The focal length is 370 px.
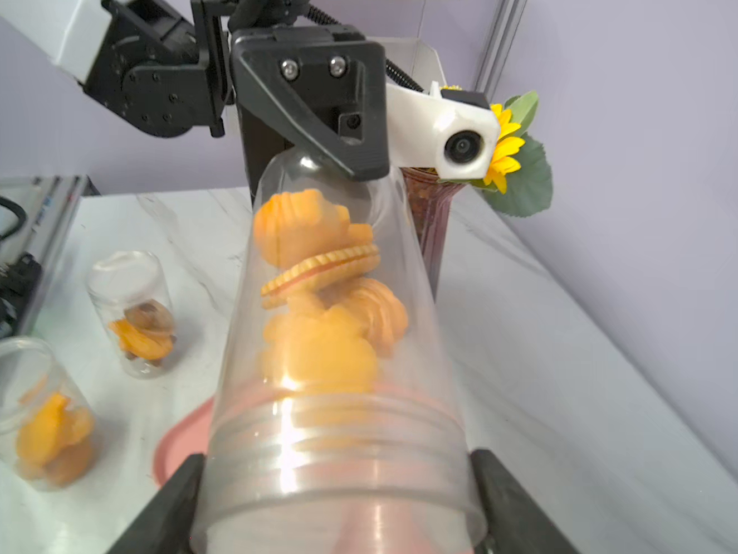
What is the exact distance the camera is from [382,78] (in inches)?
6.14

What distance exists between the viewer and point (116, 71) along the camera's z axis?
211 millimetres

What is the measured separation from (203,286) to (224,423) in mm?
453

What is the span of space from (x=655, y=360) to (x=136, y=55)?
62.1 cm

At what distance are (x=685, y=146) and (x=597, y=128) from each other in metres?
0.12

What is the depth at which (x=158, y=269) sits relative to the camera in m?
0.35

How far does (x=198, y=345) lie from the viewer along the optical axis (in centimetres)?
42.9

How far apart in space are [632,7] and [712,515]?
21.09 inches

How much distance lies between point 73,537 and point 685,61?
2.441 ft

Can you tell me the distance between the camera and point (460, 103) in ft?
0.71

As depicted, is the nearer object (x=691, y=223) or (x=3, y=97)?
(x=691, y=223)

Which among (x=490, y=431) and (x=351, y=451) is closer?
(x=351, y=451)

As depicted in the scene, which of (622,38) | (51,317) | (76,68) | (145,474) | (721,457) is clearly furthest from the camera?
(622,38)

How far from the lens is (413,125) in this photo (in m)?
0.21

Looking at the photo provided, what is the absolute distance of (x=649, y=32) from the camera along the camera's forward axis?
1.552 feet

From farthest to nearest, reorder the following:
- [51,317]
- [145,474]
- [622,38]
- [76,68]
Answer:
1. [622,38]
2. [51,317]
3. [145,474]
4. [76,68]

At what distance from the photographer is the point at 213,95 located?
22.3 centimetres

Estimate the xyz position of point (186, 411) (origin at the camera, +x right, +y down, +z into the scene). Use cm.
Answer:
(-19.0, 12.8, 37.6)

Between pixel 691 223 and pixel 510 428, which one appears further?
pixel 691 223

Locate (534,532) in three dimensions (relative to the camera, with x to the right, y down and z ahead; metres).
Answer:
(0.029, 0.042, 0.072)

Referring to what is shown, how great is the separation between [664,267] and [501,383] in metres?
0.24

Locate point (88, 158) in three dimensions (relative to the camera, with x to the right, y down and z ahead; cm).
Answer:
(-48.8, -19.1, 59.8)

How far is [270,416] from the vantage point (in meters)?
0.08
